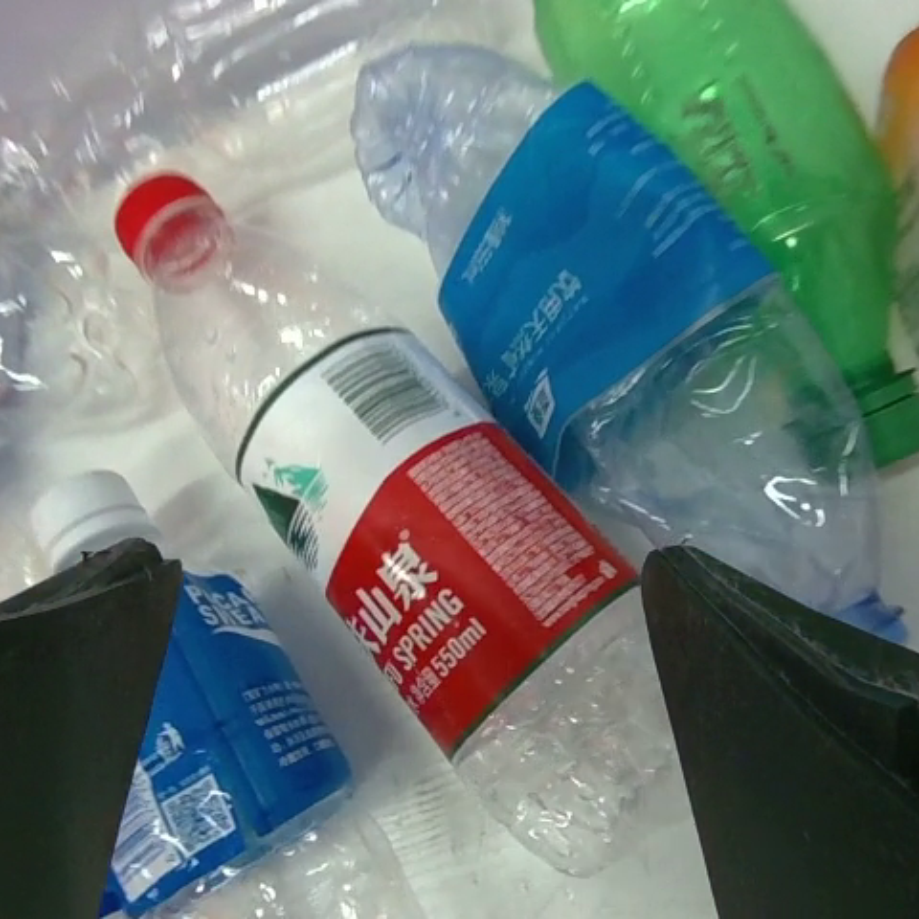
**Question:** Sideways adjustment for the blue label near (605, 257) (inches)? Roughly is fine. Number only. Use signs: + is left.
**Answer:** -2

**Question:** After a 2 in push forward along its pointing axis, is the end effector still shy of the green bottle? Answer yes or no.
**Answer:** Yes

**Question:** Is the green bottle located at the right of the gripper, in this picture? Answer yes or no.
**Answer:** Yes

**Question:** How much more forward travel do the fingers need to be level with the blue label near (605, 257) (inches)? Roughly is fine. Number only.
**Answer:** 3

**Question:** aim check on the red label near (477, 569), tolerance 0.6 in
Answer yes or no.
**Answer:** No

